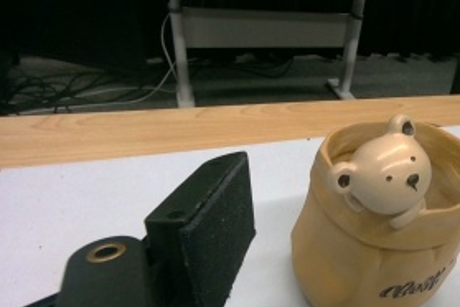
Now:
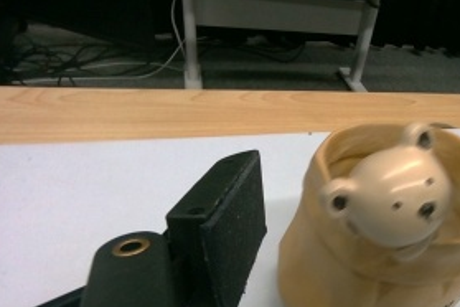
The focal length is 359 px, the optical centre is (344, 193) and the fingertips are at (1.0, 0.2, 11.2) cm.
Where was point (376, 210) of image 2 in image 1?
[373, 183]
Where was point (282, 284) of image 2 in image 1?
[297, 267]
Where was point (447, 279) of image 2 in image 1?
[437, 244]
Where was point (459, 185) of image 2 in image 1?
[441, 169]
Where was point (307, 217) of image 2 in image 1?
[316, 201]
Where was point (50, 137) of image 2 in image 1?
[73, 158]
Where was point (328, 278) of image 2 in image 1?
[338, 251]
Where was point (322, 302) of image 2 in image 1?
[333, 274]
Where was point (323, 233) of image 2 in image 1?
[331, 212]
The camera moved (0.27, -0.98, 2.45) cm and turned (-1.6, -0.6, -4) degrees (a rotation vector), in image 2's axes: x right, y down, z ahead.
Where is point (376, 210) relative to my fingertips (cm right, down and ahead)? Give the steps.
Same point in image 1: (373, 183)
Lens distortion: small
Without the rotation = (373, 183) rotated by (1.6, 0.6, 4) degrees = (378, 175)
Disparity in y = 175 − 210 = -35 px
Pixels from centre = 175 − 193 = -18 px
Depth = (focal length × move down − pixels from centre × move ahead) ÷ disparity = (359 × (-0.98) − (-18) × 2.45) ÷ (-35) = (-351.82 − (-44.1)) ÷ (-35) = -307.72 ÷ (-35) = 8.8 cm
Right of the camera = (x − centre x) × depth ÷ focal length = (376 − 344) × 8.8 ÷ 359 = 0.8 cm
Down from the camera = (y − centre y) × depth ÷ focal length = (210 − 193) × 8.8 ÷ 359 = 0.4 cm
From the fingertips = (right, down, depth) − fingertips = (0.8, 0.4, 8.8) − (1.0, 0.2, 11.2) = (-0.2, 0.2, -2.4) cm
Would closing now pinch that exact spot? yes
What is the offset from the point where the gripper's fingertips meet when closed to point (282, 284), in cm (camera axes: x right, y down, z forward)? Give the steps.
Same point in image 1: (297, 267)
Lens distortion: small
Without the rotation = (297, 267) rotated by (1.6, 0.6, 4) degrees = (296, 253)
Disparity in y = 253 − 284 = -31 px
Pixels from centre = 253 − 193 = 60 px
Depth = (focal length × move down − pixels from centre × move ahead) ÷ disparity = (359 × (-0.98) − 60 × 2.45) ÷ (-31) = (-351.82 − 147) ÷ (-31) = -498.82 ÷ (-31) = 16.1 cm
Right of the camera = (x − centre x) × depth ÷ focal length = (282 − 344) × 16.1 ÷ 359 = -2.8 cm
Down from the camera = (y − centre y) × depth ÷ focal length = (284 − 193) × 16.1 ÷ 359 = 4.1 cm
From the fingertips = (right, down, depth) − fingertips = (-2.8, 4.1, 16.1) − (1.0, 0.2, 11.2) = (-3.8, 3.9, 4.9) cm
Would closing now pinch that exact spot? no
